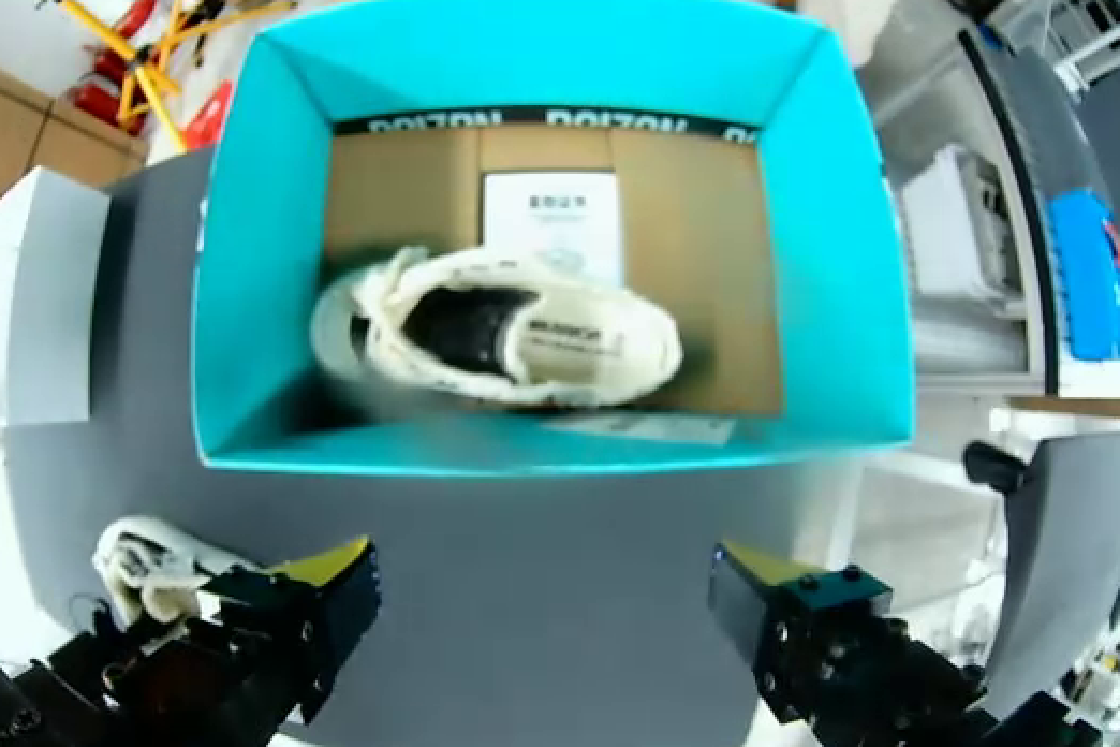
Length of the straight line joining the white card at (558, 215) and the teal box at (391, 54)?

around 18.6 centimetres

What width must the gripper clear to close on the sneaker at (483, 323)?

around 8.1 centimetres

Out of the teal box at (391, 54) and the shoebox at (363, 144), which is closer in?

the teal box

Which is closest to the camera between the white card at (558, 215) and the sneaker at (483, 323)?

the sneaker

